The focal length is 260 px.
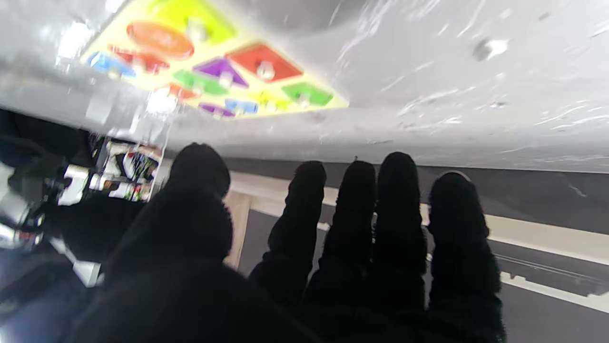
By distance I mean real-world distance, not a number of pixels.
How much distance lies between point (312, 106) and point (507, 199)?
361mm

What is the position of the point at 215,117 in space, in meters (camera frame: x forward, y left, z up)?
(0.405, 0.143, 0.078)

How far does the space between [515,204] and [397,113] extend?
0.296 m

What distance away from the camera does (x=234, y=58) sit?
21.1cm

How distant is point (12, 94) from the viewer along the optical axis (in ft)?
1.559

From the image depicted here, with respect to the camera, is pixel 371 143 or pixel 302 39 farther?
pixel 371 143

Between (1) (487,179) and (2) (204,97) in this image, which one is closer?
(2) (204,97)

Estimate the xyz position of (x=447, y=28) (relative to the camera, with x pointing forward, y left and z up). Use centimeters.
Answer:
(14.3, -7.8, 7.7)

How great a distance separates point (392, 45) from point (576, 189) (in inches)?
15.85

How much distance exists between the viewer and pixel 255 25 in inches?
6.57

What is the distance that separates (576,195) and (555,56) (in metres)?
0.340

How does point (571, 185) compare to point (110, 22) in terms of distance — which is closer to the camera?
point (110, 22)

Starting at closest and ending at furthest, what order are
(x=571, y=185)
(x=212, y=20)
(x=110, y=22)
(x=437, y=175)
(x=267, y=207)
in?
(x=212, y=20), (x=110, y=22), (x=571, y=185), (x=437, y=175), (x=267, y=207)

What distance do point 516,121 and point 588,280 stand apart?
0.291 metres

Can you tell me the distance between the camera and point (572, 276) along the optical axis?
0.355m

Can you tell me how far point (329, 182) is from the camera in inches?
24.86

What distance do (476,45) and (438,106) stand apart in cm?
8.9

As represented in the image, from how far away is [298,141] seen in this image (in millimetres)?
484

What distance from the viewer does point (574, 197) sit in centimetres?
36.5

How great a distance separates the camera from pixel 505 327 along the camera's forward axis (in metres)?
0.394

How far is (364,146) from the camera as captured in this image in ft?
1.421

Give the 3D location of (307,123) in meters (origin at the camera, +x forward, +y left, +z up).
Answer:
(0.358, -0.001, 0.061)

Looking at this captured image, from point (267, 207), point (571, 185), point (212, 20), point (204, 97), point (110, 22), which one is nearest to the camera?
point (212, 20)
